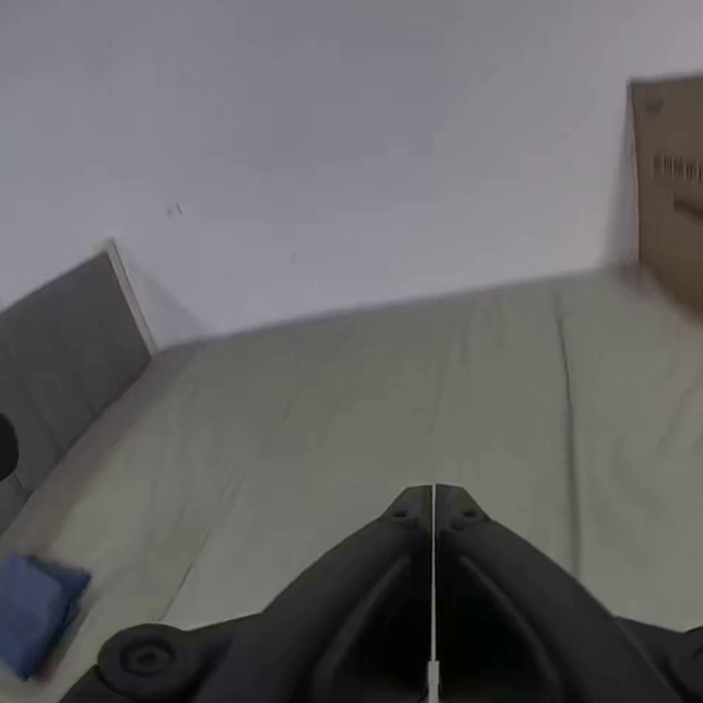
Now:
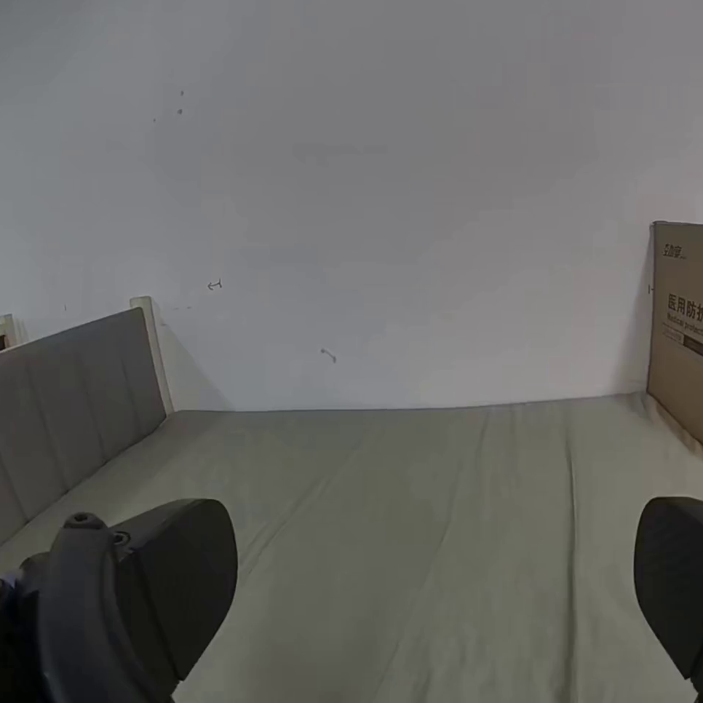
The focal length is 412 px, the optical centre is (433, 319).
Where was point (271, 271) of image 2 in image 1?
[226, 186]
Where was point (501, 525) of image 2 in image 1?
[492, 412]
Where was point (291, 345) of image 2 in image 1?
[260, 258]
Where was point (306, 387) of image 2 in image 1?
[283, 299]
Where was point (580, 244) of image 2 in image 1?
[551, 109]
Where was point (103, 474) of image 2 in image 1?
[95, 430]
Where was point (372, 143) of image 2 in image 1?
[311, 32]
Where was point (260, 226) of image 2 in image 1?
[208, 142]
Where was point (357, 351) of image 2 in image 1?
[328, 251]
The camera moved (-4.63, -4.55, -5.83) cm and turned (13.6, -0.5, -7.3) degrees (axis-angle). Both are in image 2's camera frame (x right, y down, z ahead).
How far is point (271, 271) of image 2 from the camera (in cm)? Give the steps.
Same point in image 1: (226, 186)
Lens distortion: too large to triangulate
Depth by eye ≈ 108.1 cm
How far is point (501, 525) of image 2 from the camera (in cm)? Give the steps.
Same point in image 1: (492, 412)
Lens distortion: too large to triangulate
Depth by eye ≈ 63.4 cm
